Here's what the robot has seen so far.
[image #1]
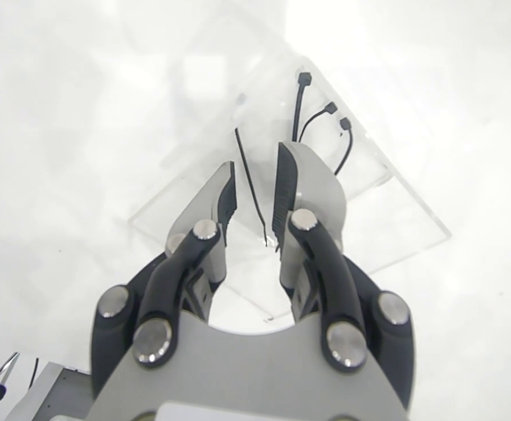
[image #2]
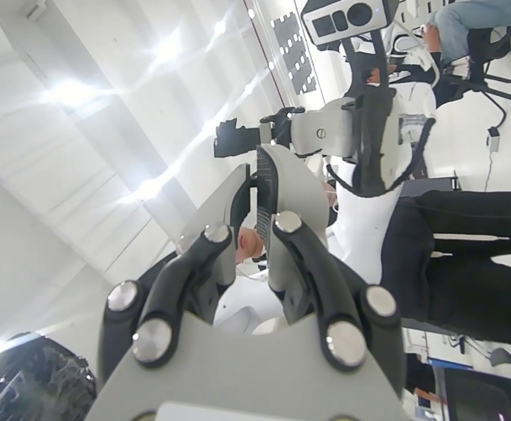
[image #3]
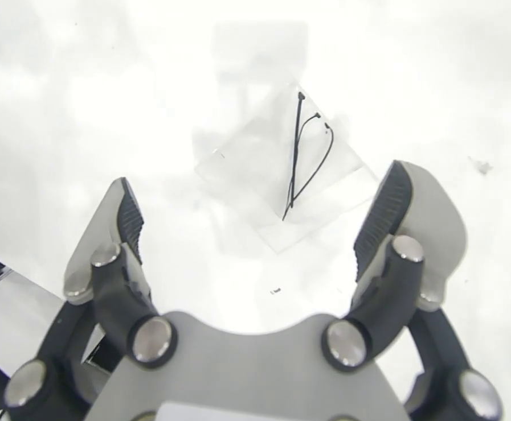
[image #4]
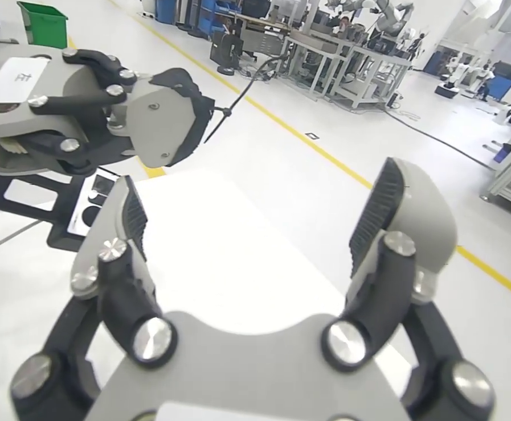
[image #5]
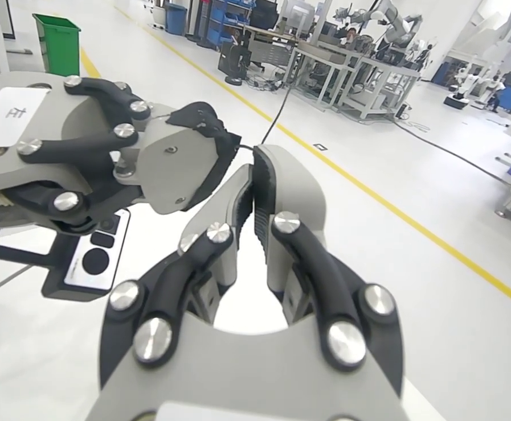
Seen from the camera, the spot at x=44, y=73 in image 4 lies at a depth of 12 cm.
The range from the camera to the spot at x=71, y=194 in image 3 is 26 cm.
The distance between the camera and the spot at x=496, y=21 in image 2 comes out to 141 cm.
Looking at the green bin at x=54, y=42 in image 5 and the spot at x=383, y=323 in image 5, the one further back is the green bin at x=54, y=42 in image 5.
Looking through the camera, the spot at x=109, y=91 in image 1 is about 11 cm away.
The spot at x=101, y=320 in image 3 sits 7 cm from the camera.
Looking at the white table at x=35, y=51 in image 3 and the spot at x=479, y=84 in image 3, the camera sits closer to the spot at x=479, y=84 in image 3.
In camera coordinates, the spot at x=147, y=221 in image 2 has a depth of 605 cm.
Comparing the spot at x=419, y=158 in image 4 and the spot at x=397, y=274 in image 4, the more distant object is the spot at x=419, y=158 in image 4.
